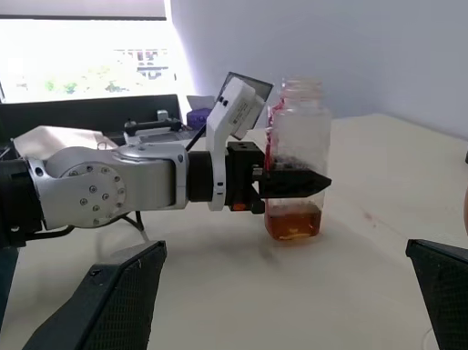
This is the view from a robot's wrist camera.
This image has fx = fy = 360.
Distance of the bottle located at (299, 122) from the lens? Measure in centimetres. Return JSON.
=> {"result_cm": 32.9}
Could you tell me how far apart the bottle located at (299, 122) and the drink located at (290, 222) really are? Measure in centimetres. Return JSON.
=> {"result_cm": 10.6}
